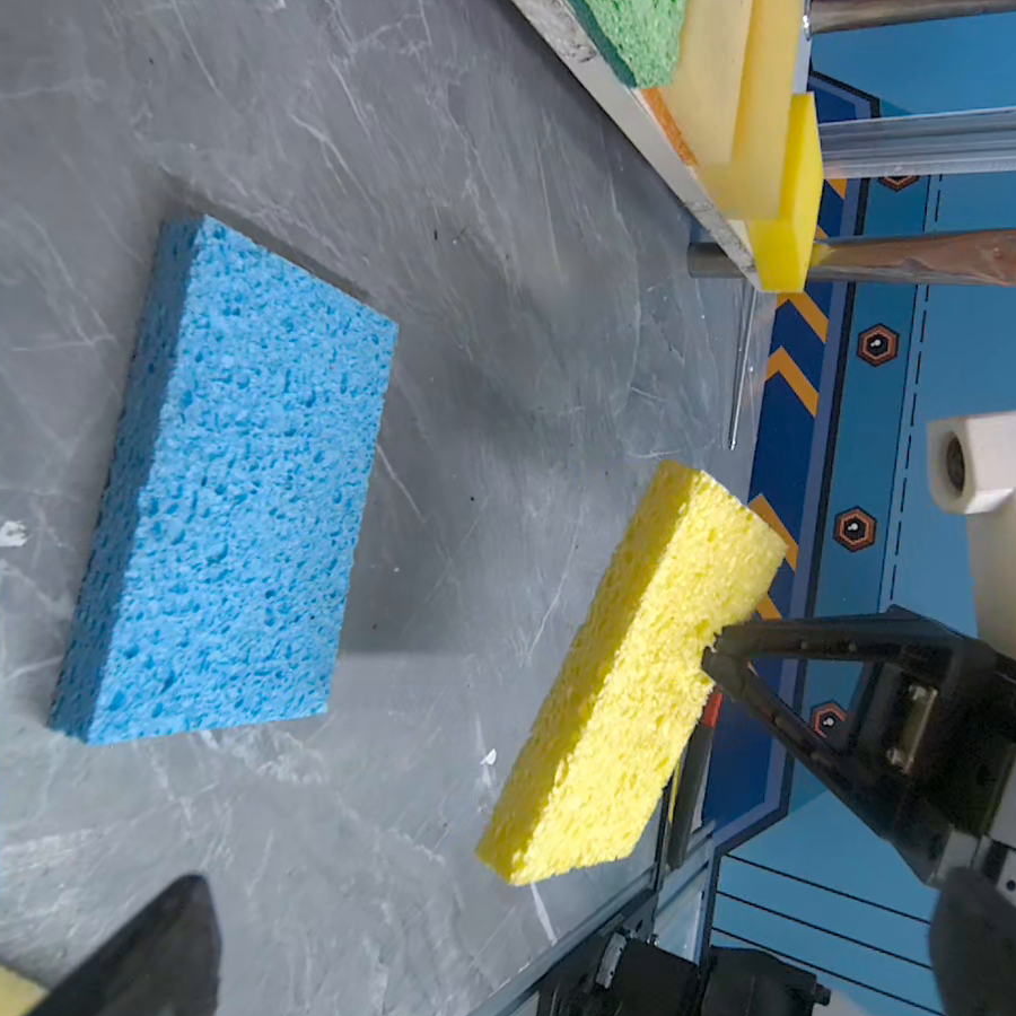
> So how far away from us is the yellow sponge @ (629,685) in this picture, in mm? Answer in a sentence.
The depth is 229 mm.
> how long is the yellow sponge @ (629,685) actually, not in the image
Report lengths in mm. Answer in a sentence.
I make the yellow sponge @ (629,685) about 121 mm.
